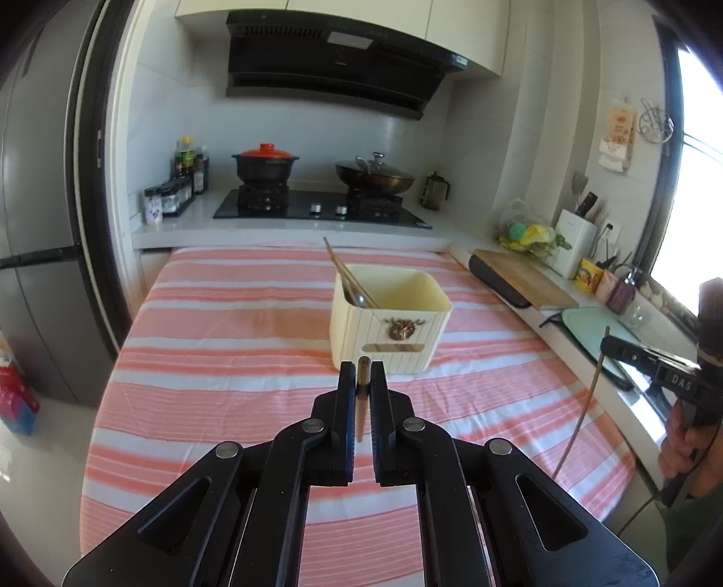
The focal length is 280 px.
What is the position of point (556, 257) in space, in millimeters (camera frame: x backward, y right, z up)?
(-900, 780, 166)

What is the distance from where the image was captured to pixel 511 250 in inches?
38.12

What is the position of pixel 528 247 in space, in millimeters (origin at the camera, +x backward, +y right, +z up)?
(-921, 648, 197)

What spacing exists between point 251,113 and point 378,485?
133.0 cm

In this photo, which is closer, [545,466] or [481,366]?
[545,466]

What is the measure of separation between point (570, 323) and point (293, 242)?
760 mm

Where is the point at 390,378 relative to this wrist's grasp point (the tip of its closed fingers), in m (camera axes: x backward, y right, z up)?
(-0.293, 0.049, -0.089)

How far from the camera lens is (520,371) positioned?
1.552 feet

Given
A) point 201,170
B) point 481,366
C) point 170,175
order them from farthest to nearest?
point 201,170, point 170,175, point 481,366

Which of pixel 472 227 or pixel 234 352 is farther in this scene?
pixel 472 227

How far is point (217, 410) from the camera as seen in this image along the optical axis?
0.31 m

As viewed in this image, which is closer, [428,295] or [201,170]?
[428,295]

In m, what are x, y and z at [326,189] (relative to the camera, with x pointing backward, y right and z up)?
(-1.250, -0.157, 0.520)

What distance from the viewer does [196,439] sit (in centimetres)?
26.8

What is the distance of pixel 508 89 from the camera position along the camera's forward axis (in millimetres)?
770

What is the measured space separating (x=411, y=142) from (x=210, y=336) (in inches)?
50.48

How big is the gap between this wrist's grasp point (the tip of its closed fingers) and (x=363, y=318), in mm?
230

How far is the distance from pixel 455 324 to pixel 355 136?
3.374ft

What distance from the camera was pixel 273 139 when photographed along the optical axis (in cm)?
105.7

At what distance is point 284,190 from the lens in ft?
3.12

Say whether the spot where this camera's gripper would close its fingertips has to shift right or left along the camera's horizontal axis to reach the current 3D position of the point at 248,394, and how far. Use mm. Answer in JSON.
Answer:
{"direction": "left", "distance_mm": 152}

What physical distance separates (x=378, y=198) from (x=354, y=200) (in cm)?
10.0

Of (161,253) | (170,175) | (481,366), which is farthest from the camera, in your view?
(170,175)

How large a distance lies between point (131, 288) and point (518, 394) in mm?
988

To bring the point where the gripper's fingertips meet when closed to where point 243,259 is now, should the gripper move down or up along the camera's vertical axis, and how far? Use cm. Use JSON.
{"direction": "up", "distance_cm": 13.4}

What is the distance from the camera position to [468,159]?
108.8 cm

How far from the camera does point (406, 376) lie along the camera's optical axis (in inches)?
16.98
